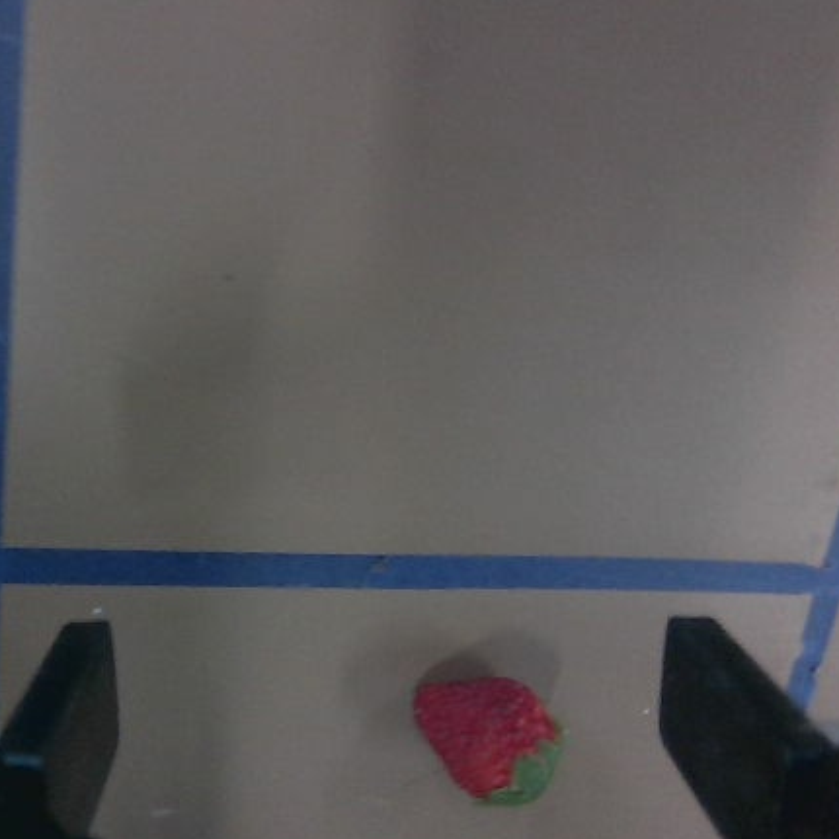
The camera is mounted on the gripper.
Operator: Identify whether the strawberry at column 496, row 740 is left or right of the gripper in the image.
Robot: I'm going with right.
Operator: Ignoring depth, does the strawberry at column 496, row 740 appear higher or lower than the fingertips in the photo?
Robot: The strawberry at column 496, row 740 is lower in the photo.
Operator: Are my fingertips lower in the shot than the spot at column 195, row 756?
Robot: No.
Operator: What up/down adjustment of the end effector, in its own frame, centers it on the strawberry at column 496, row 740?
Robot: Moving 2 in down aligns it.
